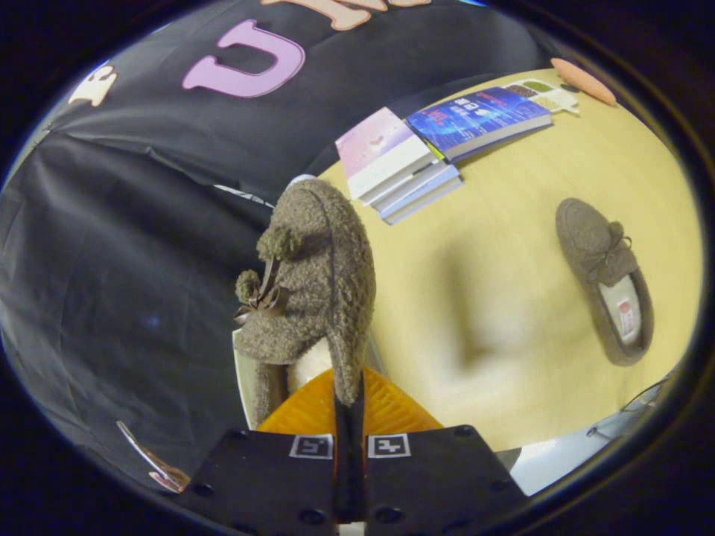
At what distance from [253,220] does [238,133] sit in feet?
1.233

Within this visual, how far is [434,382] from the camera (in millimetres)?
302

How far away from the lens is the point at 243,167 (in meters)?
0.697

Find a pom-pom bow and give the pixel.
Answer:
(279, 243)

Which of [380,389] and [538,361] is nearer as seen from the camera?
[380,389]

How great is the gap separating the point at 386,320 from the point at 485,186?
0.303 metres

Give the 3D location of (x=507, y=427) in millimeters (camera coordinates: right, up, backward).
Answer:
(209, -247, -213)

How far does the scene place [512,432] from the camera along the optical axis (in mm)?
206

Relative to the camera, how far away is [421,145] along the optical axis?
330mm

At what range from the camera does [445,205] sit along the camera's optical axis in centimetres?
38.1

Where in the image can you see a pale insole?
(625, 311)

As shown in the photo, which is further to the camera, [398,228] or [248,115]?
[248,115]

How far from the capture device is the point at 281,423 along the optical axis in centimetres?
7.5

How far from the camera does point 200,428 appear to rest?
1.382 ft

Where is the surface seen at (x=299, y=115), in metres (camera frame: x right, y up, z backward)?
(-0.165, 0.510, -0.563)

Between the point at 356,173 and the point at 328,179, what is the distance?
10.18 inches

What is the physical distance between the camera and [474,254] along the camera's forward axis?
0.328 meters

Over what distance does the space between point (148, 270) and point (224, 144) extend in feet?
1.615

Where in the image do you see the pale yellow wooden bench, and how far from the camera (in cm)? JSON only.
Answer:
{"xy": [541, 357], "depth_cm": 22.7}
